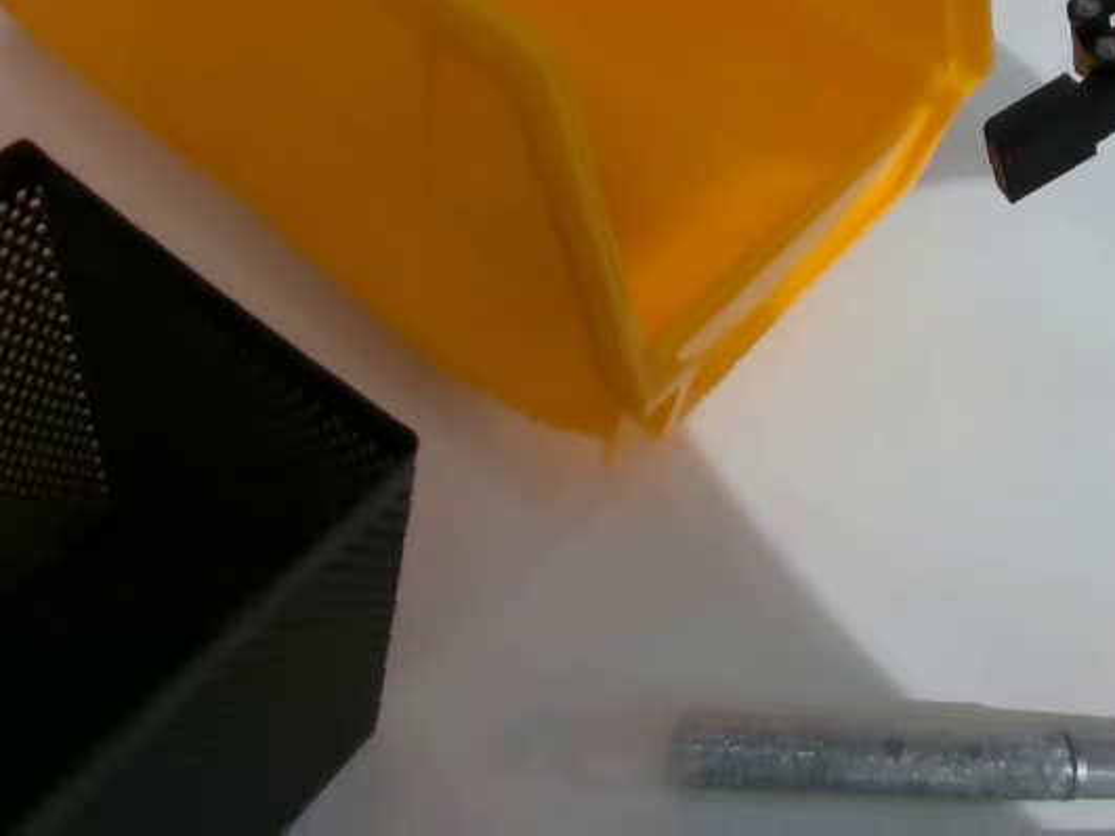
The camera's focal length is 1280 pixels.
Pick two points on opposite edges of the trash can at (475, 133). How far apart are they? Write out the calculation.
Real size ≈ 19.0 cm
Edges: (152, 133), (943, 133)
Size in pixels = 943 - 152 = 791 px
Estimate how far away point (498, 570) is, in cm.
27.0
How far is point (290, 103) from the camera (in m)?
0.257
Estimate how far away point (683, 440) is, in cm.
29.9
